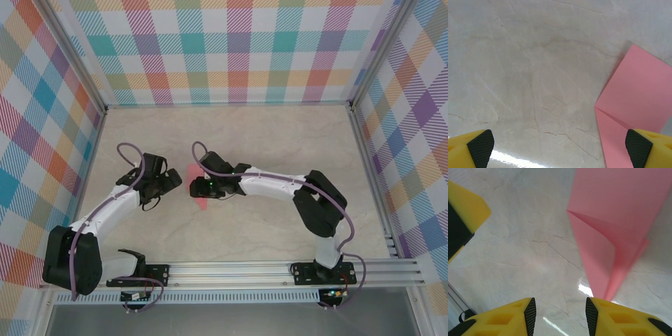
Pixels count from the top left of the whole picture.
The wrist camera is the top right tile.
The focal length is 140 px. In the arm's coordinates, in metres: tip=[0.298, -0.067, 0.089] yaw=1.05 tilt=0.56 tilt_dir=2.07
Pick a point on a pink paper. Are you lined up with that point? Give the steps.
Pink paper: pixel (638, 91)
Where the gripper would land: (539, 115)
Error right in the image ≈ 0.145 m
Error up in the image ≈ 0.026 m
Image right, in the arm's axes = (cos(yaw), sin(yaw)) = (cos(1.05), sin(1.05)) = (0.498, 0.867)
Image up, in the arm's axes = (-sin(yaw), cos(yaw)) = (-0.867, 0.498)
Move = error right × image right + error up × image up = 0.145 × (0.498, 0.867) + 0.026 × (-0.867, 0.498) = (0.050, 0.139) m
Goal = tip + move = (0.298, -0.067) + (0.050, 0.139) = (0.348, 0.072) m
Length of the move = √(0.050² + 0.139²) = 0.148 m
Lined up (within 0.02 m)? 0.148 ≥ 0.02, so no
